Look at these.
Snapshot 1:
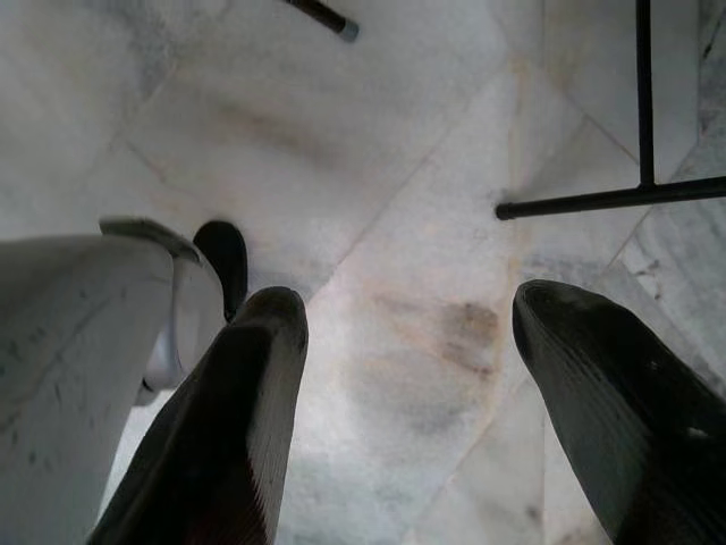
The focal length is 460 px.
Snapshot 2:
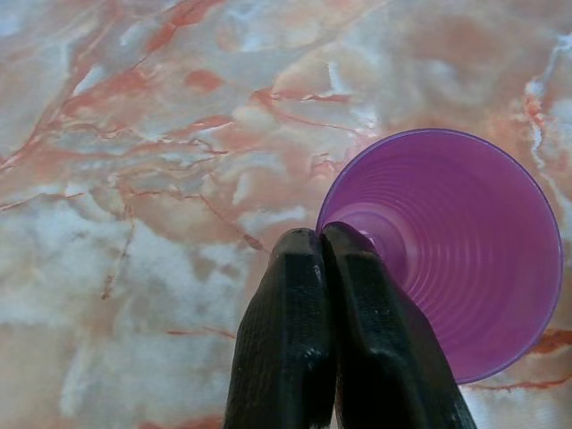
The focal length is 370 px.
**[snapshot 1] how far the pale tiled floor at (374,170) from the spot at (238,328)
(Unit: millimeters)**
569 millimetres

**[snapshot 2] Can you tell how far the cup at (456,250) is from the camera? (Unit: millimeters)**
151 millimetres

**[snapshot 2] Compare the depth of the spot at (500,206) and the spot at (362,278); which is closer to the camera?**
The spot at (362,278)

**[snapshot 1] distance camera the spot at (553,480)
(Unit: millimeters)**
689 millimetres

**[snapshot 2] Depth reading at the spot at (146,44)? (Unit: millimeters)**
274 millimetres

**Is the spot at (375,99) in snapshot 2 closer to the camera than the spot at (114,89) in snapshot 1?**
Yes

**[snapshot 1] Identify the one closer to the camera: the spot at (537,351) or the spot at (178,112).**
The spot at (537,351)

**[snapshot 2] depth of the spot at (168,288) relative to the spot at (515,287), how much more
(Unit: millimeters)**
69 millimetres

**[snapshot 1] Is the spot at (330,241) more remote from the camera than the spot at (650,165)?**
Yes

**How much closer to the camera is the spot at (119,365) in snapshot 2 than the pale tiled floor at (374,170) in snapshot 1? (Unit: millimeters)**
448 millimetres

